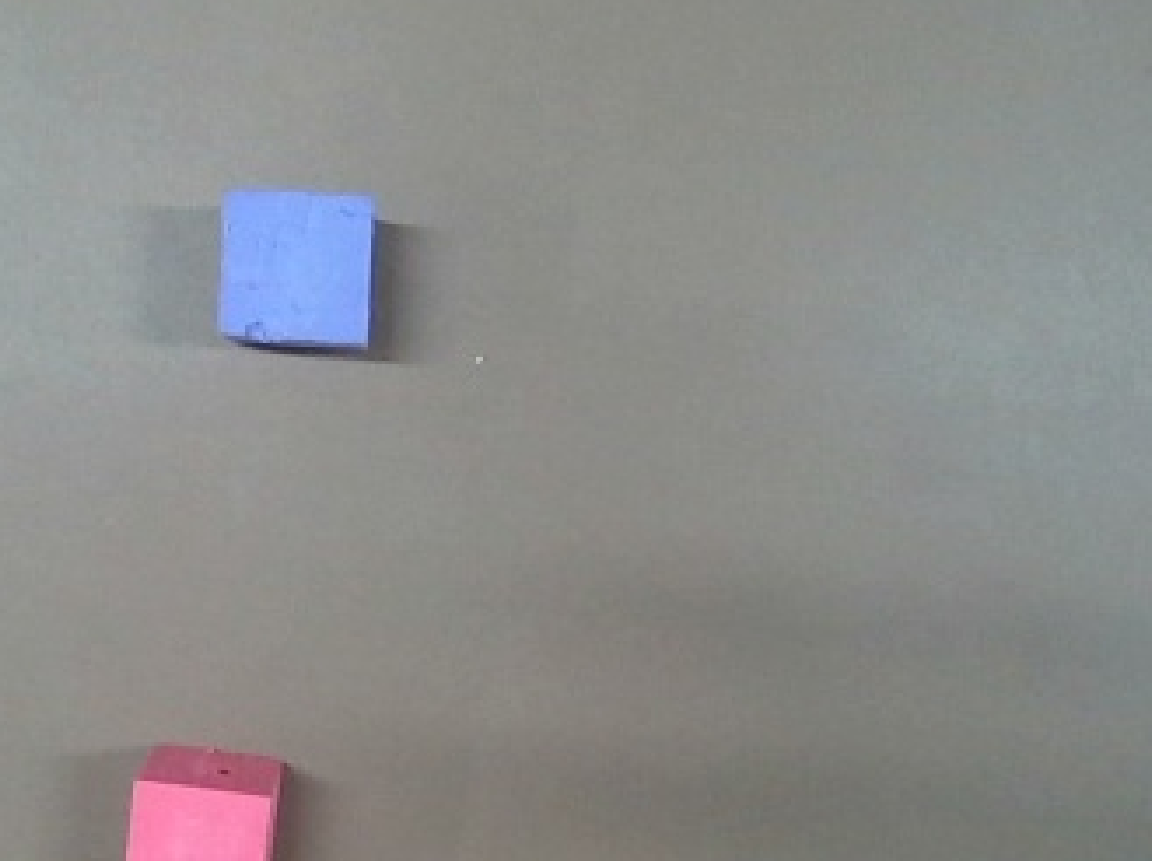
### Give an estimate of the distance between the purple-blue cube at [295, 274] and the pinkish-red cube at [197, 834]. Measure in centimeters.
24.0

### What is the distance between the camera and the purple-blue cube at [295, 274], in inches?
21.7

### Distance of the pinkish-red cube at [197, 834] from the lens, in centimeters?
58.7

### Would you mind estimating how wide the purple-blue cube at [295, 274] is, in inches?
2.4

